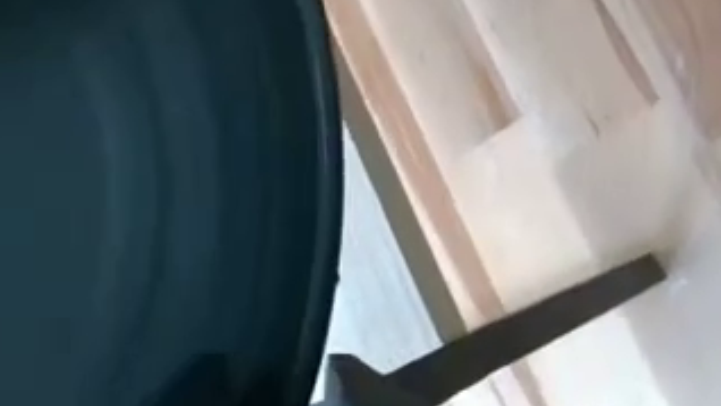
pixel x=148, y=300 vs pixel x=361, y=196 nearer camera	pixel x=148, y=300
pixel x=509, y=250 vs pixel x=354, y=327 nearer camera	pixel x=354, y=327
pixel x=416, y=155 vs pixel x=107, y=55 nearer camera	pixel x=107, y=55
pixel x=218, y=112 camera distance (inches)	4.8
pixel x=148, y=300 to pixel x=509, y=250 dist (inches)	8.8
